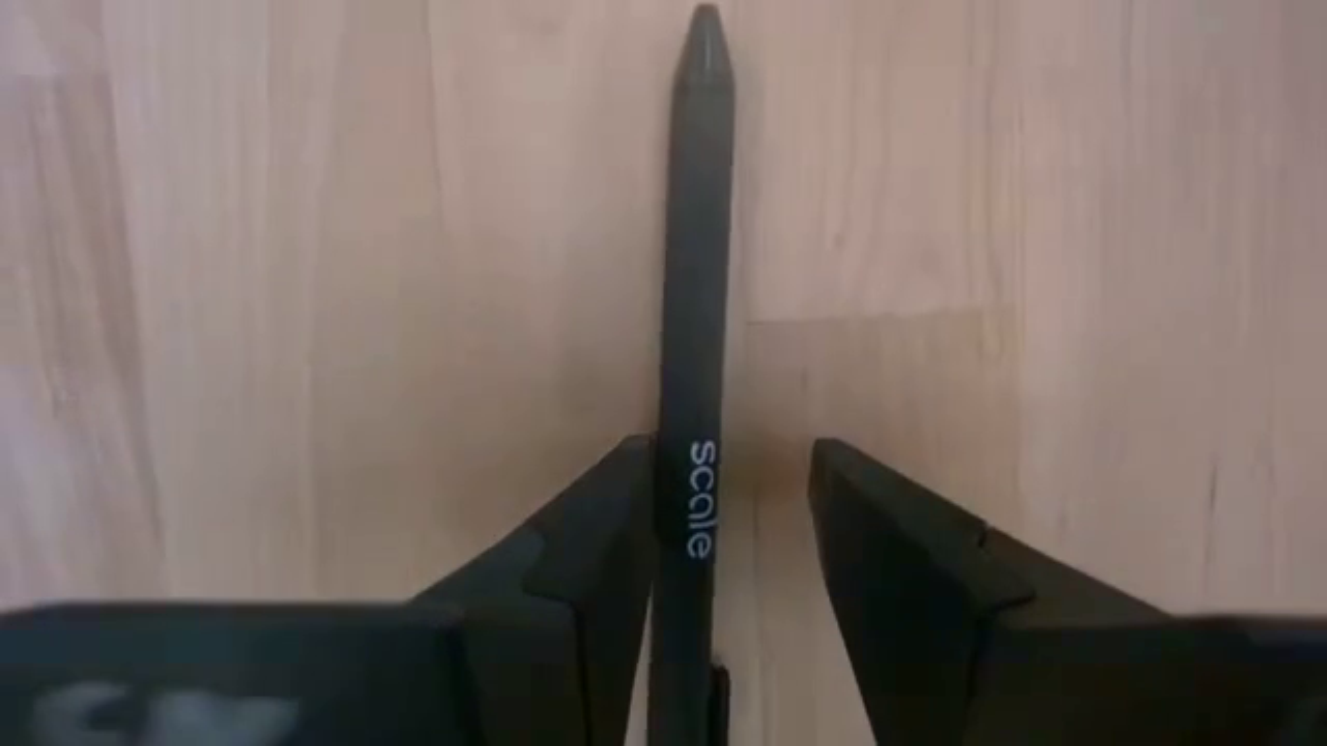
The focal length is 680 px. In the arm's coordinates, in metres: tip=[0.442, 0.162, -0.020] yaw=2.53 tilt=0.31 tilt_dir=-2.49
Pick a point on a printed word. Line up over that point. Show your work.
Printed word: pixel (701, 500)
Where the gripper would land: (729, 482)
Offset right in the picture ~ -0.007 m
Offset up in the picture ~ 0.001 m
Picture right, in the arm's axes = (cos(yaw), sin(yaw)) = (cos(2.53), sin(2.53)) = (-0.819, 0.574)
Picture up, in the arm's axes = (-sin(yaw), cos(yaw)) = (-0.574, -0.819)
Move = offset right * picture right + offset up * picture up = -0.007 * (-0.819, 0.574) + 0.001 * (-0.574, -0.819) = (0.005, -0.005) m
New position = tip + move = (0.442, 0.162) + (0.005, -0.005) = (0.447, 0.157) m
Length of the move = sqrt(0.005**2 + (-0.005)**2) = 0.007 m
Lined up to begin with (within 0.02 m)? 0.007 < 0.02, so yes
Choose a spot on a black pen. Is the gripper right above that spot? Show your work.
Black pen: pixel (695, 247)
Where the gripper would land: (729, 482)
Offset right in the picture ~ -0.008 m
Offset up in the picture ~ 0.036 m
Picture right, in the arm's axes = (cos(yaw), sin(yaw)) = (cos(2.53), sin(2.53)) = (-0.819, 0.574)
Picture up, in the arm's axes = (-sin(yaw), cos(yaw)) = (-0.574, -0.819)
Move = offset right * picture right + offset up * picture up = -0.008 * (-0.819, 0.574) + 0.036 * (-0.574, -0.819) = (-0.014, -0.034) m
New position = tip + move = (0.442, 0.162) + (-0.014, -0.034) = (0.428, 0.128) m
Length of the move = sqrt((-0.014)**2 + (-0.034)**2) = 0.037 m
Lined up (within 0.02 m)? 0.037 >= 0.02, so no
